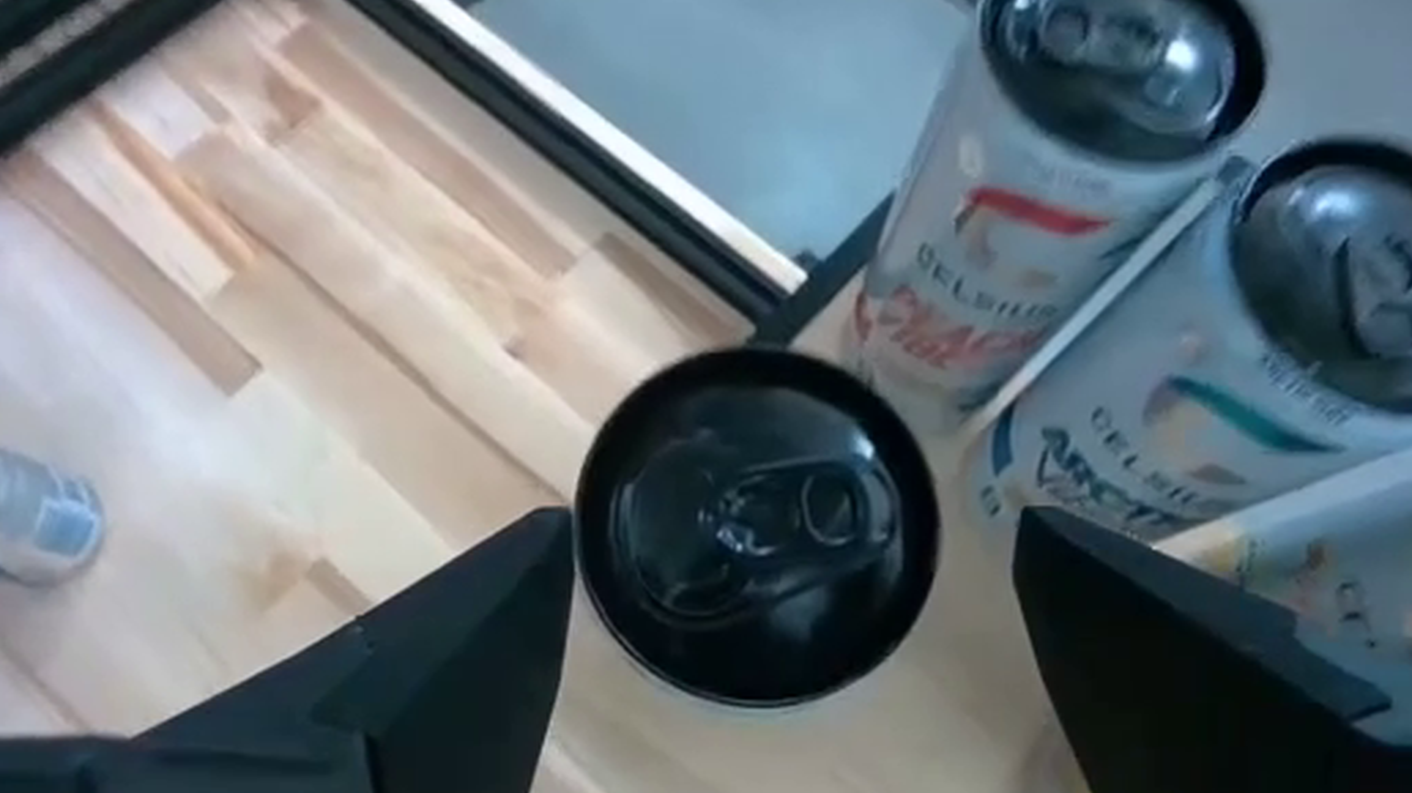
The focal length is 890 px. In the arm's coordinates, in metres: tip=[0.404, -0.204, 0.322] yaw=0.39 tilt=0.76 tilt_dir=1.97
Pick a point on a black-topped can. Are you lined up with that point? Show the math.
Black-topped can: at (756, 523)
Where the gripper would land, going straight down: (803, 591)
Error right in the picture ≈ -0.007 m
Error up in the picture ≈ 0.010 m
Picture right, in the arm's axes = (cos(yaw), sin(yaw)) = (cos(0.39), sin(0.39)) = (0.925, 0.380)
Picture up, in the arm's axes = (-sin(yaw), cos(yaw)) = (-0.380, 0.925)
Move = error right * picture right + error up * picture up = -0.007 * (0.925, 0.380) + 0.010 * (-0.380, 0.925) = (-0.010, 0.007) m
Goal = tip + move = (0.404, -0.204) + (-0.010, 0.007) = (0.394, -0.197) m
Distance to move = sqrt((-0.010)^2 + 0.007^2) = 0.012 m
Lined up (within 0.02 m)? 0.012 < 0.02, so yes
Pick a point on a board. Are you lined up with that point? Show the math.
Board: at (959, 791)
Where the gripper would land, going straight down: (803, 591)
Error right in the picture ≈ 0.056 m
Error up in the picture ≈ -0.030 m
Picture right, in the arm's axes = (cos(yaw), sin(yaw)) = (cos(0.39), sin(0.39)) = (0.925, 0.380)
Picture up, in the arm's axes = (-sin(yaw), cos(yaw)) = (-0.380, 0.925)
Move = error right * picture right + error up * picture up = 0.056 * (0.925, 0.380) + (-0.030) * (-0.380, 0.925) = (0.063, -0.006) m
Goal = tip + move = (0.404, -0.204) + (0.063, -0.006) = (0.467, -0.210) m
Distance to move = sqrt(0.063^2 + (-0.006)^2) = 0.063 m
Lined up (within 0.02 m)? 0.063 >= 0.02, so no
